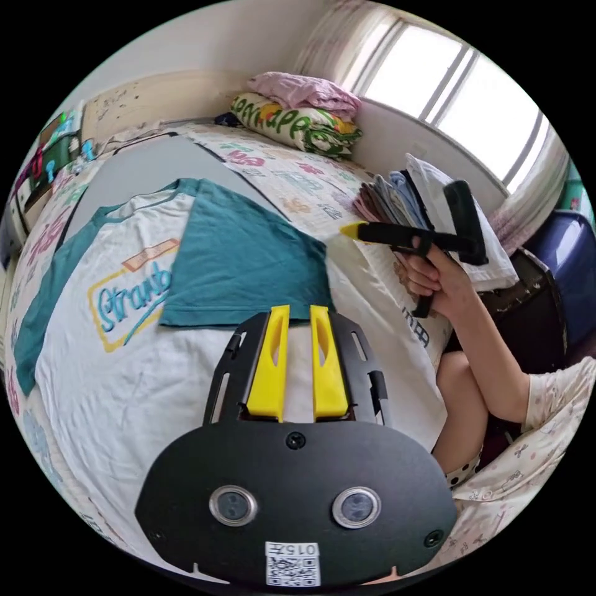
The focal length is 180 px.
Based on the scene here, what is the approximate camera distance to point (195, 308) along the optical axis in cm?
42.7

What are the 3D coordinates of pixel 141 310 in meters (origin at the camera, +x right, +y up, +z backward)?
(-0.440, -0.015, -0.373)

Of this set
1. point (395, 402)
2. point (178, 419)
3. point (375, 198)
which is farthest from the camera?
point (375, 198)

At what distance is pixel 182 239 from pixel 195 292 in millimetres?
243

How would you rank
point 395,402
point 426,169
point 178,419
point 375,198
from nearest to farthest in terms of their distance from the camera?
point 178,419 < point 395,402 < point 426,169 < point 375,198

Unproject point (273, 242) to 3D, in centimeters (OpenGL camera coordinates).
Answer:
(-9.7, 23.8, -64.4)

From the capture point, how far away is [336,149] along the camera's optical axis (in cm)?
218.6

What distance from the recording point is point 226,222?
2.038 ft

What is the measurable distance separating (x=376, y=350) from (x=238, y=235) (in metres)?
0.645

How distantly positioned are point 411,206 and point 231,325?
1.228 m

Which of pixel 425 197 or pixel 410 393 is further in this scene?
pixel 425 197

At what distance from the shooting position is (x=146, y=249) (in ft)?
1.509

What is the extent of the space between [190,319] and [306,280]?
385 mm

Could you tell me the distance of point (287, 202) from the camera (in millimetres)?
921

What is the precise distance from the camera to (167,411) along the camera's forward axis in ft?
0.940

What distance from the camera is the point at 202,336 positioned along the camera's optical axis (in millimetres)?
399

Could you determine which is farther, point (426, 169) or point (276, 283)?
point (426, 169)

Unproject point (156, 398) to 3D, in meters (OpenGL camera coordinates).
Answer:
(-0.330, -0.216, -0.290)

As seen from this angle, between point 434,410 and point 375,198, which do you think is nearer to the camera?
point 434,410

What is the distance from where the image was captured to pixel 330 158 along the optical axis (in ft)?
7.282

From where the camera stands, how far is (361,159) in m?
2.451

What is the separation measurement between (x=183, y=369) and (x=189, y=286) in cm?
23.7

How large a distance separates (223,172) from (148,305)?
3.195 feet
